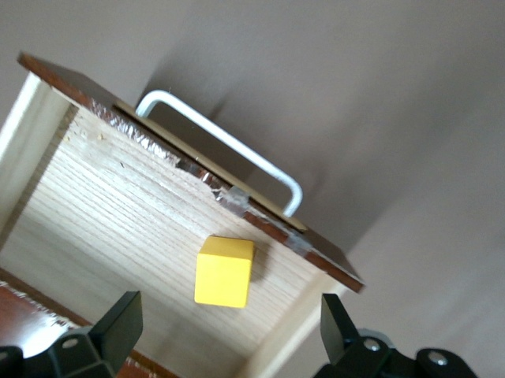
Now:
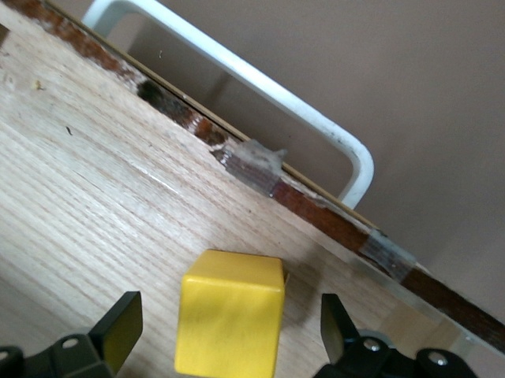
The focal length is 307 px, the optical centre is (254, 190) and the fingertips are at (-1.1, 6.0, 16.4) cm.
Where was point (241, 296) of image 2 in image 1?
[229, 264]
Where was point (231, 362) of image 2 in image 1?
[223, 298]
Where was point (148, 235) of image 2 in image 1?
[173, 227]
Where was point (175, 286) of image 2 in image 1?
[191, 257]
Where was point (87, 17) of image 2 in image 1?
[139, 109]
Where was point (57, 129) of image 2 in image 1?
[114, 164]
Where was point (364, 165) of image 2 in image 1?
[296, 193]
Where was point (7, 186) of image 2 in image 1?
[84, 198]
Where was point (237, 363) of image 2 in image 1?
[226, 298]
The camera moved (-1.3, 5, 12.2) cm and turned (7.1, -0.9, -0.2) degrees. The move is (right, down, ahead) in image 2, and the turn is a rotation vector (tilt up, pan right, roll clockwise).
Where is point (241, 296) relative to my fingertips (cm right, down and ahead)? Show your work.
In image 1: (229, 264)
Lens distortion: small, but the parallax is too slight for a reliable depth
Depth by eye ≈ 14.1 cm
Right of the camera = (x - centre x) * depth / focal length = (241 - 254) * 14.1 / 307 = -0.6 cm
Down from the camera = (y - centre y) * depth / focal length = (296 - 190) * 14.1 / 307 = 4.9 cm
From the fingertips = (right, down, depth) - fingertips = (-0.6, 4.9, 14.1) - (-1.1, 6.0, 16.4) = (0.5, -1.1, -2.3) cm
Would closing now pinch that exact spot? maybe
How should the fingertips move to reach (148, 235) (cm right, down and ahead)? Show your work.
In image 1: (173, 227)
Lens distortion: small
With the camera's turn undone = (173, 227) rotated by (-7.1, 0.9, 0.2) degrees = (176, 266)
Parallax in y = 266 - 235 = 31 px
Pixels from centre = 266 - 190 = 76 px
Depth = (focal length * move down - pixels from centre * move ahead) / parallax = (307 * 5 - 76 * 12.2) / 31 = (1535 - 927.2) / 31 = 607.8 / 31 = 19.6 cm
Right of the camera = (x - centre x) * depth / focal length = (148 - 254) * 19.6 / 307 = -6.8 cm
Down from the camera = (y - centre y) * depth / focal length = (235 - 190) * 19.6 / 307 = 2.9 cm
From the fingertips = (right, down, depth) - fingertips = (-6.8, 2.9, 19.6) - (-1.1, 6.0, 16.4) = (-5.7, -3.1, 3.2) cm
Would closing now pinch that exact spot? no
